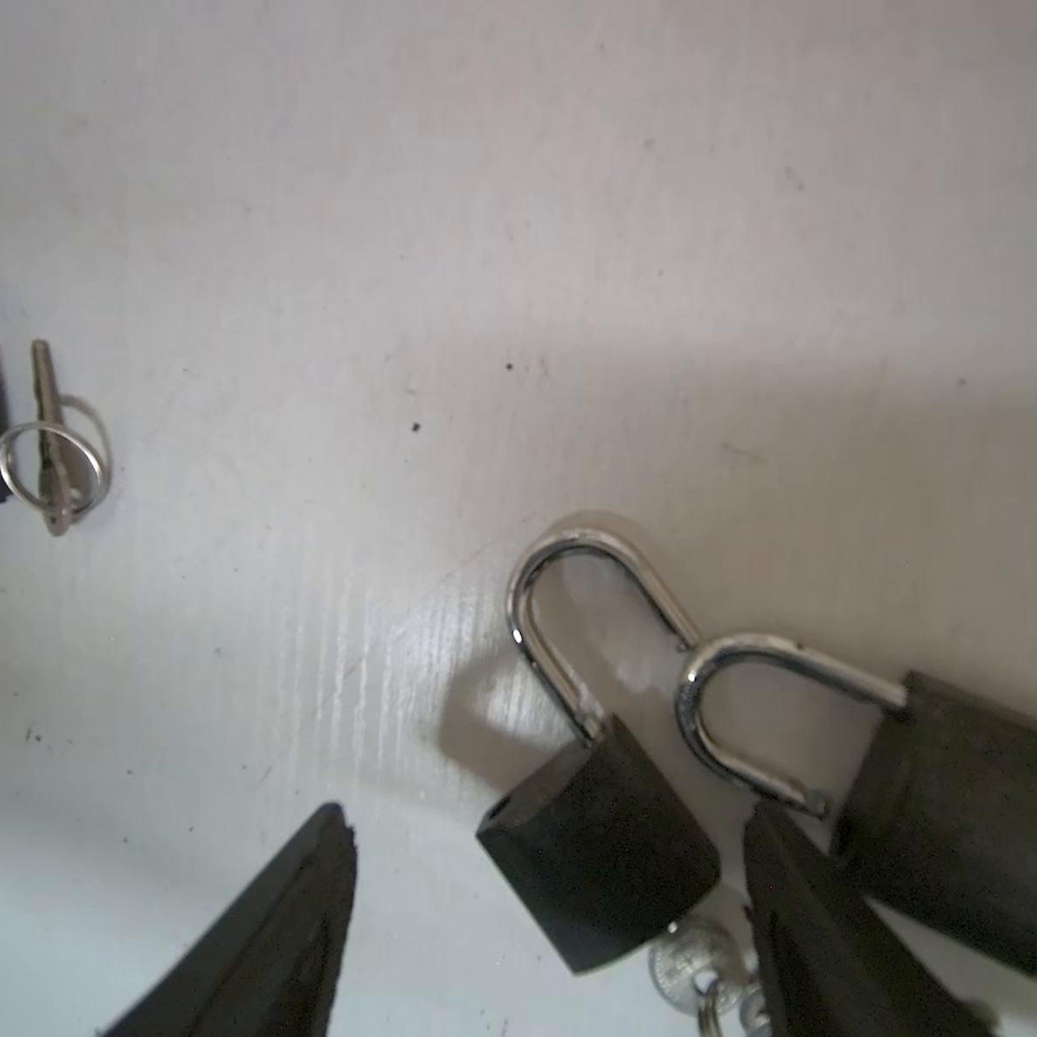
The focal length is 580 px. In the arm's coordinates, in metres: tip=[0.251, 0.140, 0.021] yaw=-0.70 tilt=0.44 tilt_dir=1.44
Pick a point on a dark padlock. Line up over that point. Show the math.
Dark padlock: pixel (992, 811)
Where the gripper would land: (548, 823)
Gap right in the picture ≈ 0.063 m
Gap up in the picture ≈ 0.012 m
Picture right, in the arm's axes = (cos(yaw), sin(yaw)) = (cos(-0.70), sin(-0.70)) = (0.765, -0.644)
Picture up, in the arm's axes = (-sin(yaw), cos(yaw)) = (0.644, 0.765)
Move = gap right * picture right + gap up * picture up = 0.063 * (0.765, -0.644) + 0.012 * (0.644, 0.765) = (0.056, -0.031) m
Target = tip + move = (0.251, 0.140) + (0.056, -0.031) = (0.307, 0.109) m
Length of the move = sqrt(0.056^2 + (-0.031)^2) = 0.064 m
Lined up before moving (within 0.02 m)? 0.064 >= 0.02, so no
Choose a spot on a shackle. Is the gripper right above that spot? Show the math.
Shackle: pixel (589, 537)
Where the gripper would land: (548, 823)
Gap right in the picture ≈ 0.006 m
Gap up in the picture ≈ 0.044 m
Picture right, in the arm's axes = (cos(yaw), sin(yaw)) = (cos(-0.70), sin(-0.70)) = (0.765, -0.644)
Picture up, in the arm's axes = (-sin(yaw), cos(yaw)) = (0.644, 0.765)
Move = gap right * picture right + gap up * picture up = 0.006 * (0.765, -0.644) + 0.044 * (0.644, 0.765) = (0.033, 0.030) m
Target = tip + move = (0.251, 0.140) + (0.033, 0.030) = (0.284, 0.170) m
Length of the move = sqrt(0.033^2 + 0.030^2) = 0.045 m
Lined up (within 0.02 m)? 0.045 >= 0.02, so no
